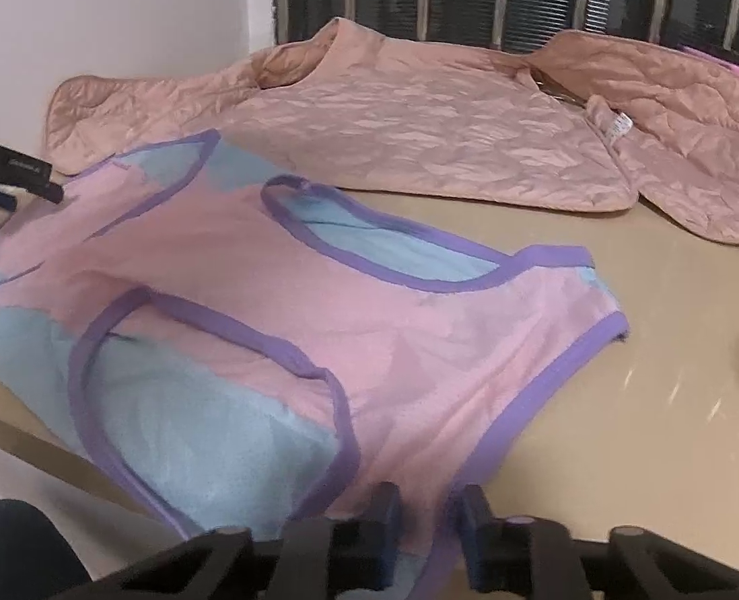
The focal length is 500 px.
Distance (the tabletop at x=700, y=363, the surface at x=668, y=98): 48.4 centimetres
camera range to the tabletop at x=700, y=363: 21.9 centimetres
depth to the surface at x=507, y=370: 21.0 centimetres
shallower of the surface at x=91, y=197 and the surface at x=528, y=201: The surface at x=528, y=201
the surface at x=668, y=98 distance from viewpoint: 53.2 centimetres
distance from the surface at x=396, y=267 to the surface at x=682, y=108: 50.1 centimetres
